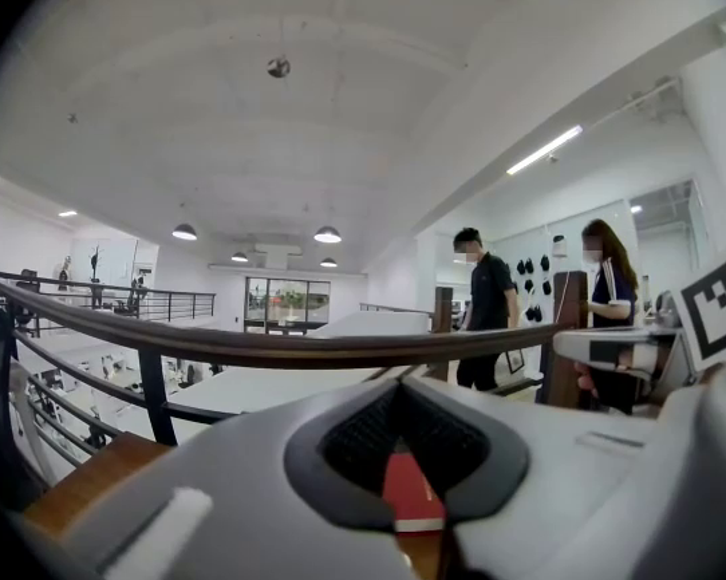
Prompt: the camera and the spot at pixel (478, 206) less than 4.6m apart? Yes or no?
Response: yes

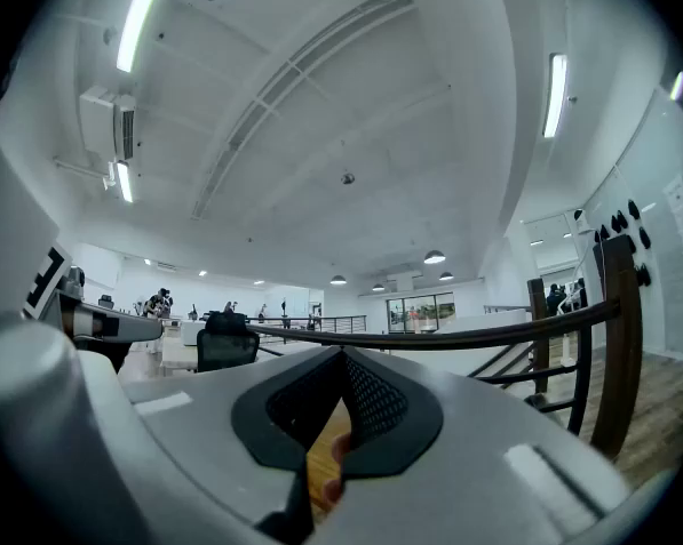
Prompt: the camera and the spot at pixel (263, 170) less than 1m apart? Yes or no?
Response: no

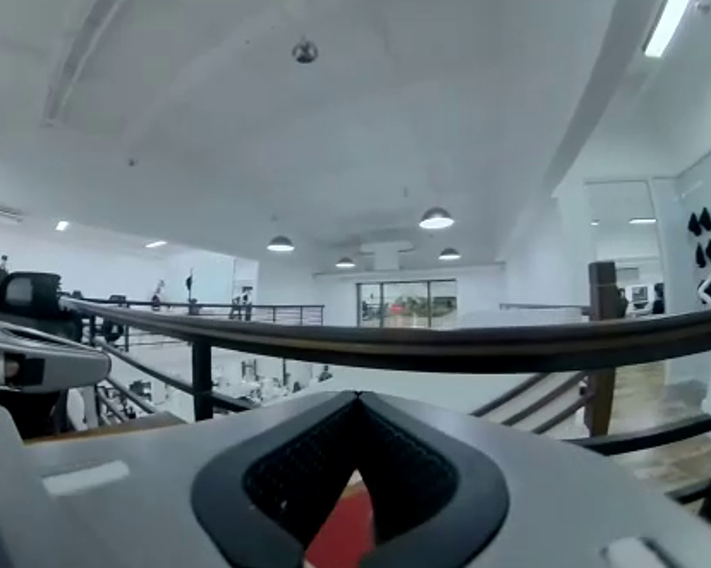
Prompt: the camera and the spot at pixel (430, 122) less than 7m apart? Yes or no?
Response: yes

